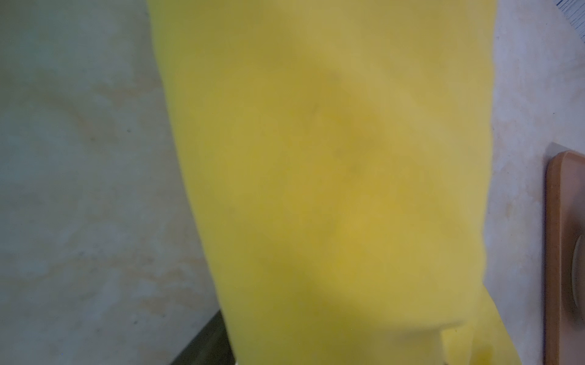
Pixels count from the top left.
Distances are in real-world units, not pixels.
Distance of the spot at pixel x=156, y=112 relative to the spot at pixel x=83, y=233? 4.8 cm
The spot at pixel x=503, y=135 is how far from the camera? 20.3 cm
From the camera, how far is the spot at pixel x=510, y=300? 21.4 cm
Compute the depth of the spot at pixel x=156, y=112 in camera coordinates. 8.0 cm
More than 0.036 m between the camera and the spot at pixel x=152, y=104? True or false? True
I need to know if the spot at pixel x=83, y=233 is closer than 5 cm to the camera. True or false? False
